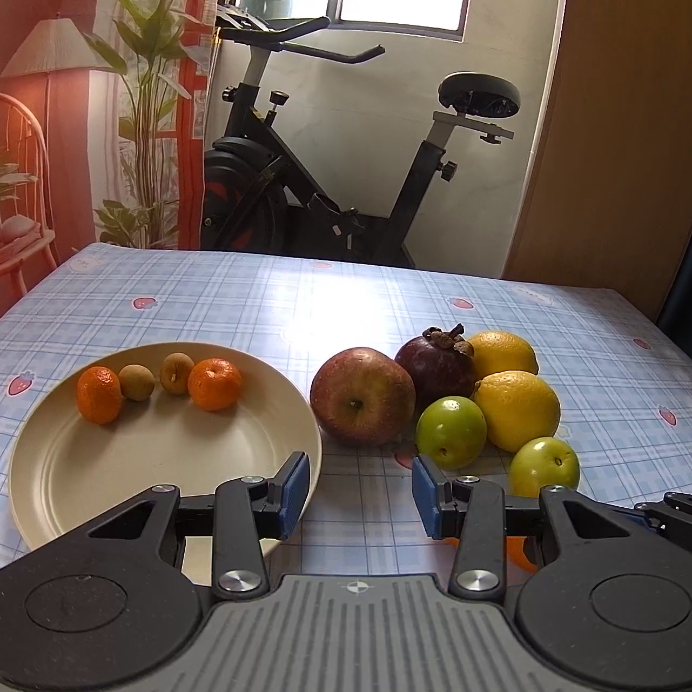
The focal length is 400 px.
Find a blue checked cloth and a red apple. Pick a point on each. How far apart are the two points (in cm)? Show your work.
Blue checked cloth: at (647, 423), depth ≈ 31.9 cm
Red apple: at (362, 393), depth ≈ 23.5 cm
Gap in the image plane ≈ 28.5 cm
Depth gap = 31.9 − 23.5 = 8.4 cm
Straight-line distance = √(gap in the image plane² + depth gap²) = √(28.5² + 8.4²) = 29.7 cm
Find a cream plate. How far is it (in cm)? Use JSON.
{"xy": [74, 469], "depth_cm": 20.0}
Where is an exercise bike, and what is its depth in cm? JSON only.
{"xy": [251, 169], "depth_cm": 106.1}
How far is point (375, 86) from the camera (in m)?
1.079
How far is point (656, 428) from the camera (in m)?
0.313
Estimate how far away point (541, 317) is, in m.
0.466
